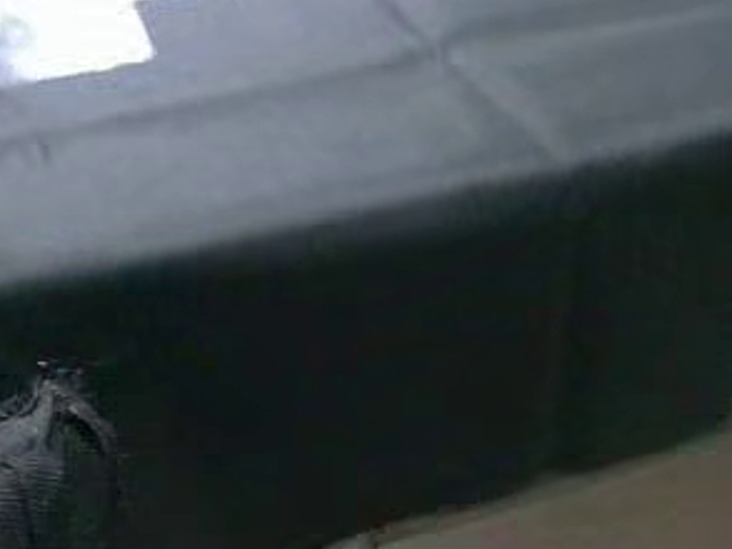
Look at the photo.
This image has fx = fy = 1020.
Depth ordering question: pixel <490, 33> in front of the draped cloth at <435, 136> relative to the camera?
No
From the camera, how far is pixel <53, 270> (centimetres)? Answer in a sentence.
Pixel <53, 270> has a depth from the camera of 21.5 cm.
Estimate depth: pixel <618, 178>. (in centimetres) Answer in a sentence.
From where the picture was taken, pixel <618, 178> is about 25.0 cm away.
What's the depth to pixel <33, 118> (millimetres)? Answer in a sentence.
Pixel <33, 118> lies at roughly 266 mm from the camera.
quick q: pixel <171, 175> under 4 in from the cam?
No
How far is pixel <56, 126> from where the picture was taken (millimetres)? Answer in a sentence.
From the viewpoint of this photo, pixel <56, 126> is 263 mm away.
